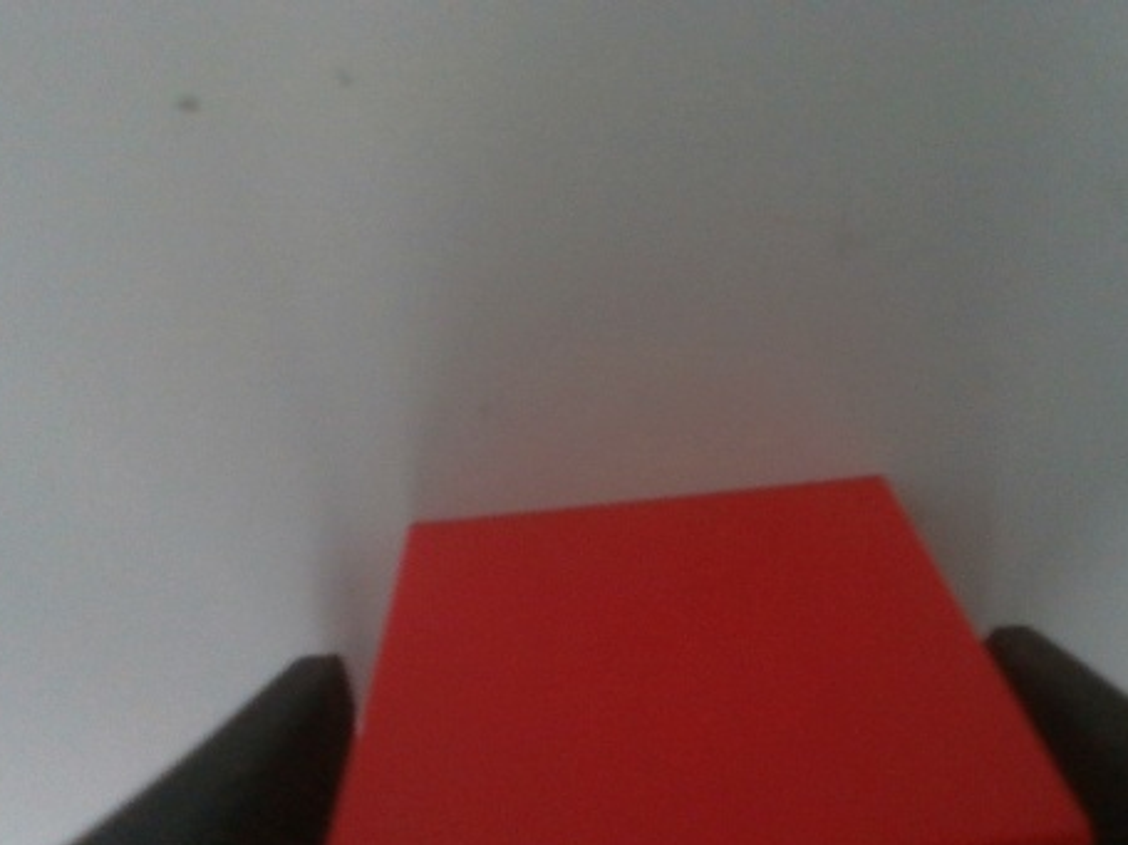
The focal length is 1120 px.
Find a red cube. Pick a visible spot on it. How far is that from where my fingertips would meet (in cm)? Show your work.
Where the fingertips would meet: at (673, 739), depth: about 11.9 cm
Red cube: at (700, 695), depth: about 9.5 cm
Ahead = object depth - fingertip depth = 9.5 - 11.9 = -2.4 cm
Right of the fingertips: about 0.1 cm
Down from the fingertips: about -1.0 cm
Total distance = sqrt(ahead^2 + right^2 + down^2) = sqrt((-2.4)^2 + 0.1^2 + (-1.0)^2) = 2.6 cm
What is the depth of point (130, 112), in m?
0.105
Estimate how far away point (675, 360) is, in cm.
11.8
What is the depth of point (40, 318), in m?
0.112
